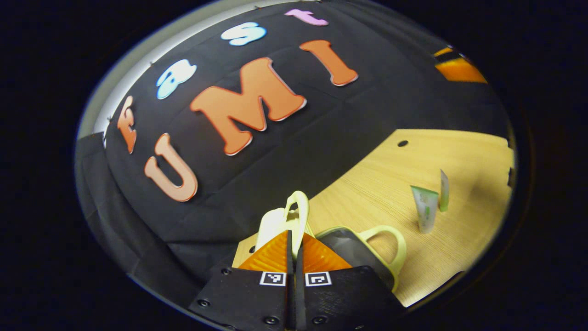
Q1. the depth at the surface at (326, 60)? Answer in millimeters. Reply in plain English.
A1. From the viewpoint of this photo, the surface at (326, 60) is 477 mm away.

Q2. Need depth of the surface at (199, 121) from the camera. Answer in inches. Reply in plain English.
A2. From the lens, the surface at (199, 121) is about 18.7 in away.

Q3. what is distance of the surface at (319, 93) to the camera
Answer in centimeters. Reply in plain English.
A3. The surface at (319, 93) appears at a camera distance of 54.2 cm.

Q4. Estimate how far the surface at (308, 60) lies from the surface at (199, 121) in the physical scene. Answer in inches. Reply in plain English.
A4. Measured point to point, the surface at (199, 121) and the surface at (308, 60) are 21.5 in apart.

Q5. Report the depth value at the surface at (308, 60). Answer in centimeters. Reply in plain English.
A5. The surface at (308, 60) lies at roughly 47.8 cm from the camera.

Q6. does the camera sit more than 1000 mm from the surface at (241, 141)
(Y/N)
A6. N.

